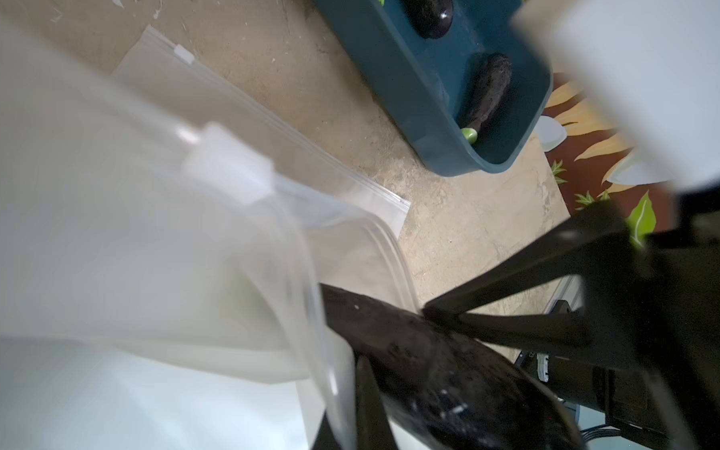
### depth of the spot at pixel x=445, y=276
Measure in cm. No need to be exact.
It's roughly 31 cm from the lens.

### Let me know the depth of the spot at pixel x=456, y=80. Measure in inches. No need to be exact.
That's 14 in.

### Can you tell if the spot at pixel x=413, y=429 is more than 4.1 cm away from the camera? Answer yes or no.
yes

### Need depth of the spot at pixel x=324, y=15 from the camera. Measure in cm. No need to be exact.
Estimated at 26 cm.

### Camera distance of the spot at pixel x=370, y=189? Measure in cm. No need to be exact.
Somewhere near 26 cm.

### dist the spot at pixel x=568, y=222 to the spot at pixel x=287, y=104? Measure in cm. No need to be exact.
About 22 cm, straight-line.

